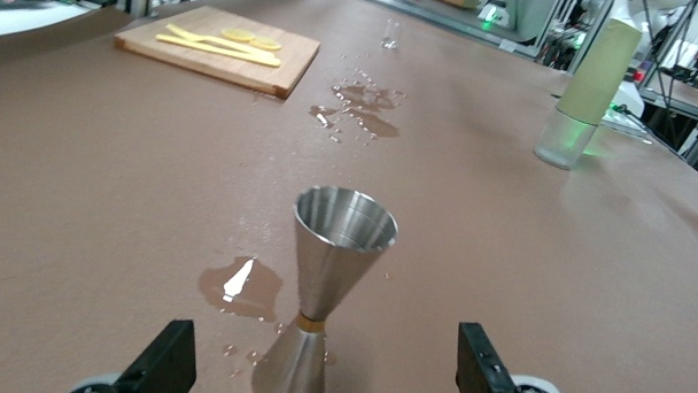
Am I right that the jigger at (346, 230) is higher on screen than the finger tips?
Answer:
Yes.
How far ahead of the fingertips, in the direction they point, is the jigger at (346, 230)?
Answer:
46 mm.
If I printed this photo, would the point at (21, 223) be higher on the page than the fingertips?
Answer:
Yes.
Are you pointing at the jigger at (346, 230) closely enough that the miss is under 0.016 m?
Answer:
No.
